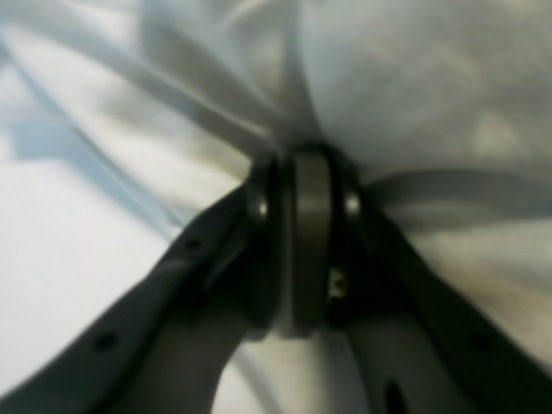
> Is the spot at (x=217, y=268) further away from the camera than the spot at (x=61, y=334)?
no
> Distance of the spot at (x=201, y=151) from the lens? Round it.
12cm
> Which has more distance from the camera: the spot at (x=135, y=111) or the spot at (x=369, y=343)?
the spot at (x=135, y=111)
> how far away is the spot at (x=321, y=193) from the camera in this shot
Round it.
9cm
